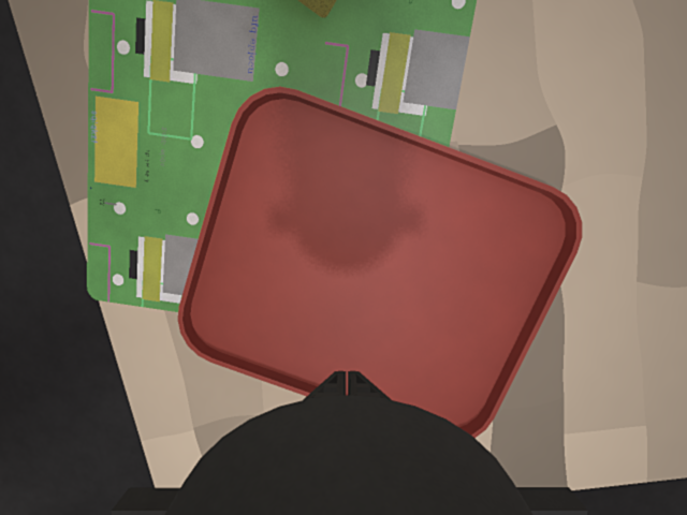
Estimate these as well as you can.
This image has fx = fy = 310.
Shift the hand to face the tray near x=371, y=260: how much over and up or down? Give it in cm.
Answer:
2 right; 3 up
How far forward, along the gripper's axis, is point x=550, y=57 from the tips of the jaws? Give it in cm. Number only.
Answer:
11
How far should I advance the hand so its fingertips are level with the tray near x=371, y=260? Give it in cm. Number only.
Answer:
11
How far in front of the tool tip does point x=348, y=336 sit along the approach axis, ignoring sideways offset? Give it in cm. Number only.
Answer:
11
Where do I need to move, side to side and up and down, to be pointing at point x=550, y=57? Give it in cm.
Answer:
13 right; 16 up
fingertips to point x=192, y=206, forward component along the gripper's pointing direction only? Give it in cm. Number only.
Answer:
11
